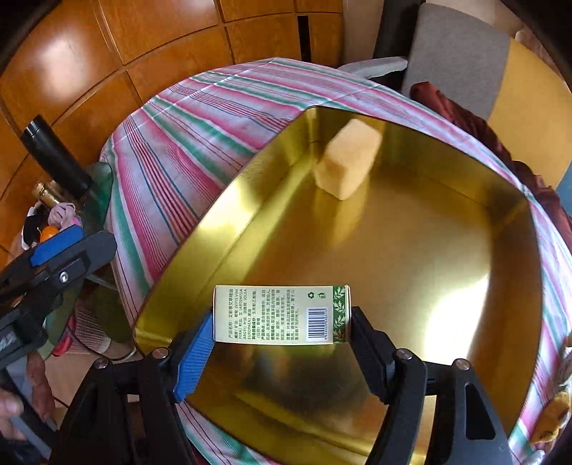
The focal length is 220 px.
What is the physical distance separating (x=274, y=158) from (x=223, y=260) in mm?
89

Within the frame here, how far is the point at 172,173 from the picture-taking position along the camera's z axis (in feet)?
0.793

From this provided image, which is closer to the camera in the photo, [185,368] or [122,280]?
[185,368]

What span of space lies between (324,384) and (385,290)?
0.255 feet

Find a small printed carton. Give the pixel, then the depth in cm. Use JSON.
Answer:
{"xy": [281, 315], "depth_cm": 10.4}

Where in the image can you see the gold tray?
(507, 271)

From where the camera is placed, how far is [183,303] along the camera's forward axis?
5.11 inches

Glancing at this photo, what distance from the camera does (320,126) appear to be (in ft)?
0.645

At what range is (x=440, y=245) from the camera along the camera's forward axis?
15.1 centimetres

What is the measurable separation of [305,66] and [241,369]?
1.961 ft

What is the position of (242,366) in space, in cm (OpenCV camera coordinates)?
(-2.6, 7.8, 13.1)

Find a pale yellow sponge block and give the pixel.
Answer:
(348, 163)

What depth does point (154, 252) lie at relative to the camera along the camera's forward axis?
18.6cm

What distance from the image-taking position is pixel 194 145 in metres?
0.266

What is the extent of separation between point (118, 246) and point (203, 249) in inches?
5.84

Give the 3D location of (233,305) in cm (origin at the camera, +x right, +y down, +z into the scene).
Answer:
(-2.5, 2.8, 10.8)

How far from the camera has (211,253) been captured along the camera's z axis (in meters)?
0.142

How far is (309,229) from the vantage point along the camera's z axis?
0.571ft

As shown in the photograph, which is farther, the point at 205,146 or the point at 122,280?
the point at 205,146

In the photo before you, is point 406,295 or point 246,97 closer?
point 406,295
